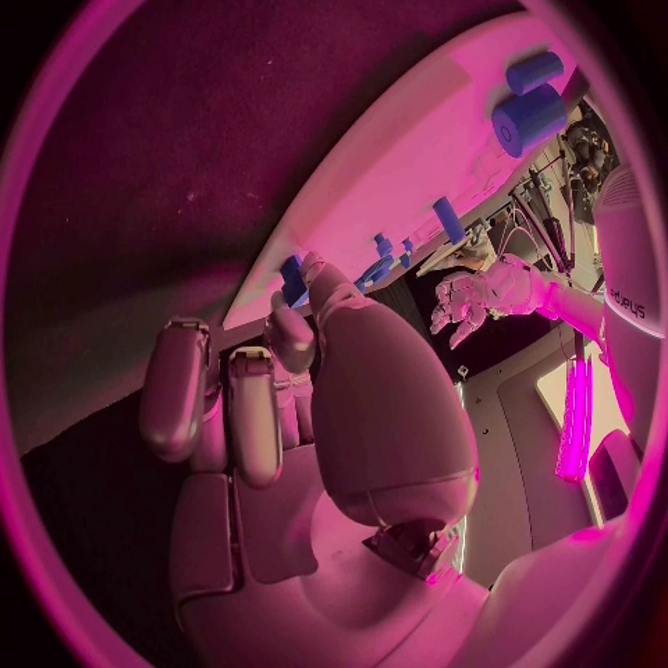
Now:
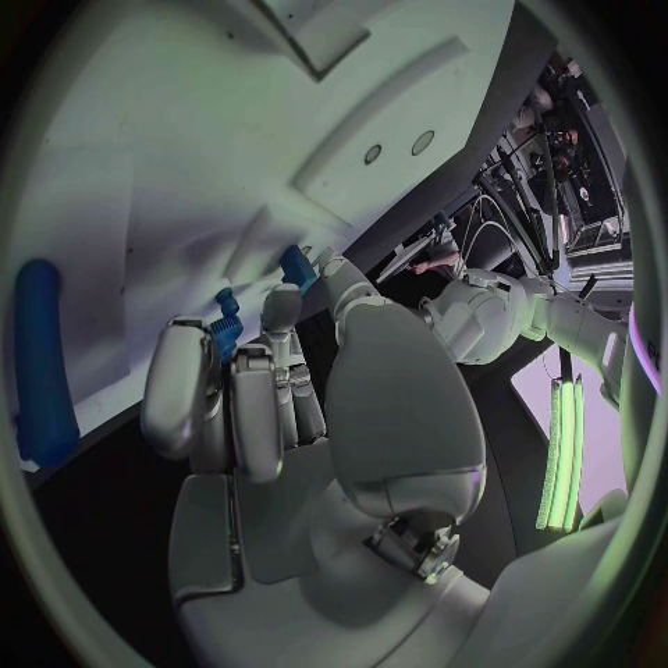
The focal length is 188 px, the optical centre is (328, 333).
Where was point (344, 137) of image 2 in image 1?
[471, 192]
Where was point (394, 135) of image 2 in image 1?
[482, 190]
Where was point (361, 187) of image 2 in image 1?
[464, 206]
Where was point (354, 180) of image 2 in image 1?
[465, 204]
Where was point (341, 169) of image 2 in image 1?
[465, 201]
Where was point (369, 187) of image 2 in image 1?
[466, 206]
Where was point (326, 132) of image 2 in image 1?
[467, 190]
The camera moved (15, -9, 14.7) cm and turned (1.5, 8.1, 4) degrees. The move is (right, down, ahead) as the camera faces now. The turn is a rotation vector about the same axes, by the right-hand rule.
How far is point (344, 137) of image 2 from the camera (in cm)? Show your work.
Same point in image 1: (471, 192)
Lens distortion: too large to triangulate
Estimated depth ≈ 7.0 cm
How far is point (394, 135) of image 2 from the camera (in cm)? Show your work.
Same point in image 1: (482, 190)
Lens distortion: too large to triangulate
Estimated depth ≈ 8.0 cm
